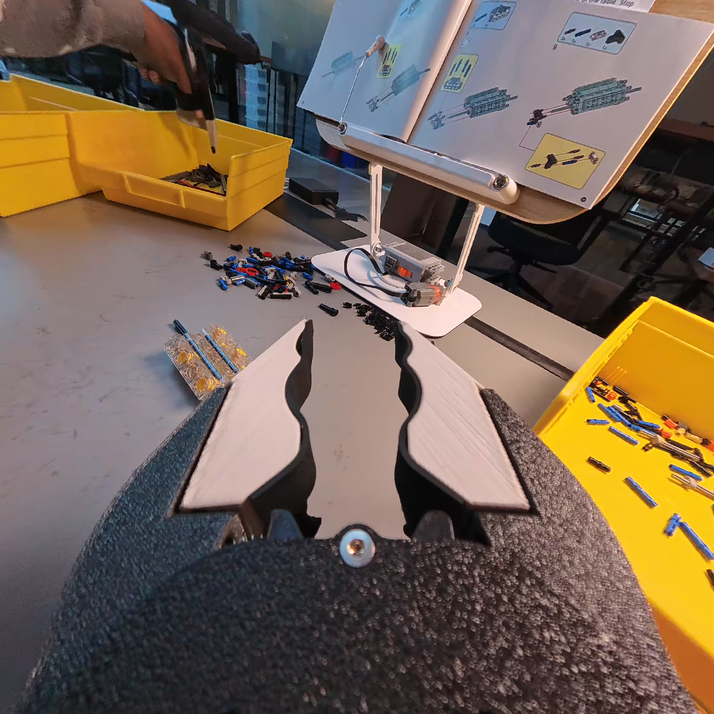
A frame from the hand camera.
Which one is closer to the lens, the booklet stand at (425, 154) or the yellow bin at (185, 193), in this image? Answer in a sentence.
Between the yellow bin at (185, 193) and the booklet stand at (425, 154), the nearer to the camera turns out to be the booklet stand.

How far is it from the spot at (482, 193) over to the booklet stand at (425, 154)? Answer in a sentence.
Measured point to point, the spot at (482, 193) and the booklet stand at (425, 154) are 6.7 centimetres apart.

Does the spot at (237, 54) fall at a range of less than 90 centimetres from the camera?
Yep.

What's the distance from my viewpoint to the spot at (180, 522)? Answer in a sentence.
The spot at (180, 522) is at a depth of 5.9 centimetres.

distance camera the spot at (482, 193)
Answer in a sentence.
The spot at (482, 193) sits 28.2 centimetres from the camera.

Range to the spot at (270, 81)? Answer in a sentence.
The camera is separated from the spot at (270, 81) by 470.8 centimetres.

